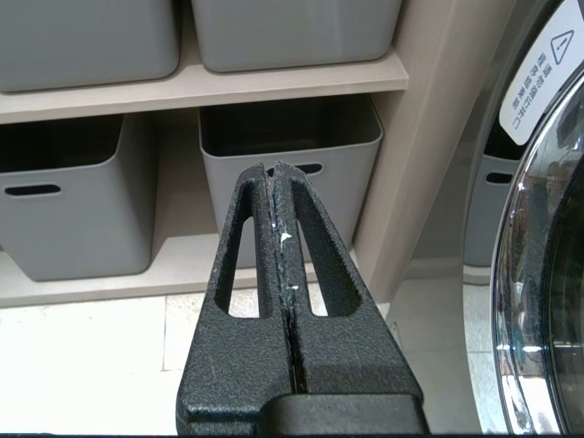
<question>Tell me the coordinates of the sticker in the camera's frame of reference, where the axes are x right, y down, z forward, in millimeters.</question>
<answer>(211, -88, 291)</answer>
